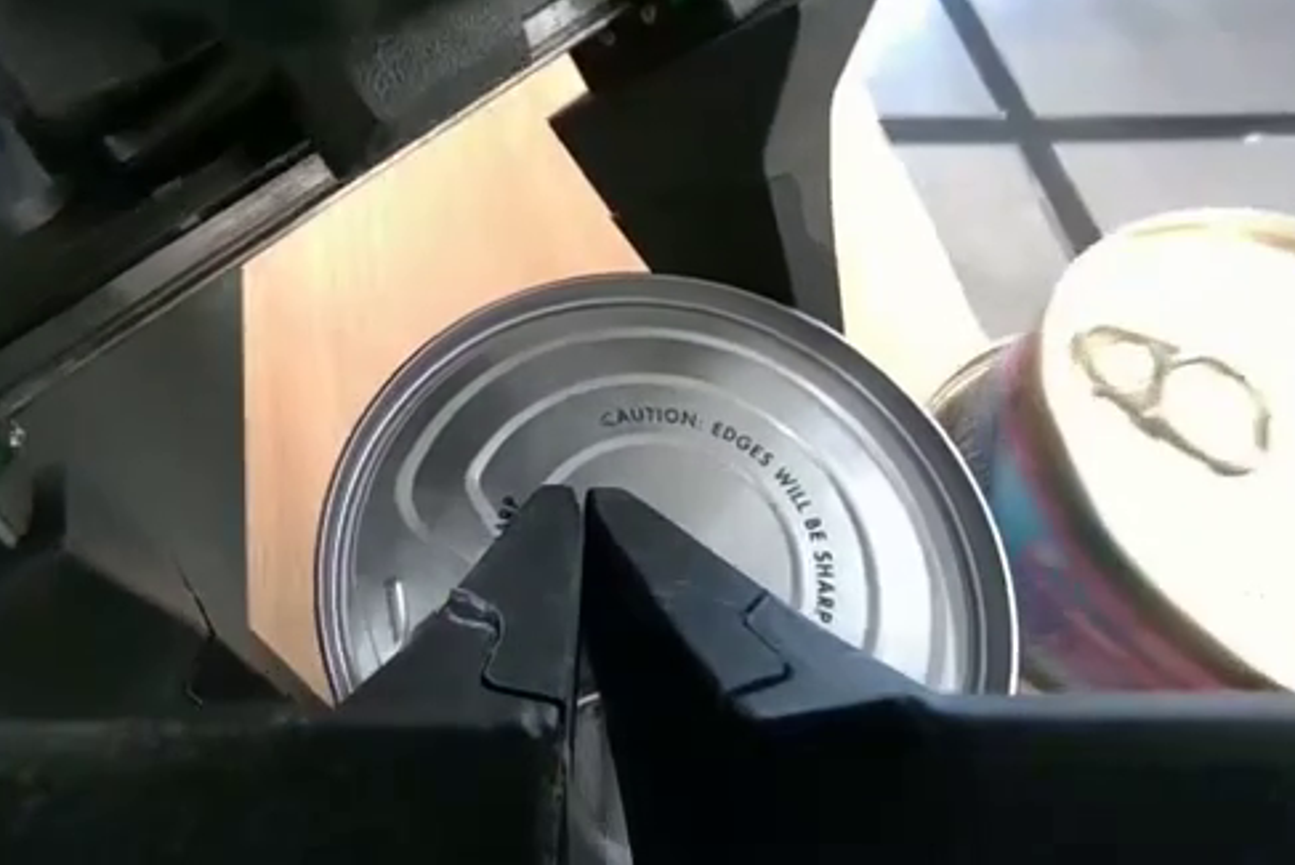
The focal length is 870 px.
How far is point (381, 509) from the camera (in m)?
0.12
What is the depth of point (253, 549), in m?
0.19
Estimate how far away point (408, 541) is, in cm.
11.5
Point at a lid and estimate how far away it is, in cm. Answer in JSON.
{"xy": [1208, 310], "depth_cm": 13.5}
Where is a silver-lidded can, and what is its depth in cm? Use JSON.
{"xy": [647, 384], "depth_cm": 12.1}
